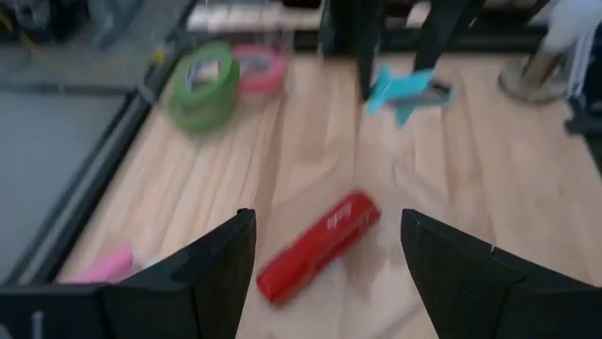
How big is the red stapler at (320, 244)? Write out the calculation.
True size ≈ 16.3 cm
Edge pixels: (263, 295), (371, 200)
Size in pixels = sqrt((371 - 263)^2 + (295 - 200)^2) = 144 px
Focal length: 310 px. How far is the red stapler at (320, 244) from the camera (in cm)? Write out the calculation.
Distance from the camera = focal length * true size / size in pixels = 310 * 16.3 / 144 = 35.1 cm
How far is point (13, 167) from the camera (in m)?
1.686
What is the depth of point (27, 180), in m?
1.624
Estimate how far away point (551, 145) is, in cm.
44.6
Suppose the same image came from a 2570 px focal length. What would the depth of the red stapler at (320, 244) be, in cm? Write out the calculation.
Distance from the camera = focal length * true size / size in pixels = 2570 * 16.3 / 144 = 290.9 cm
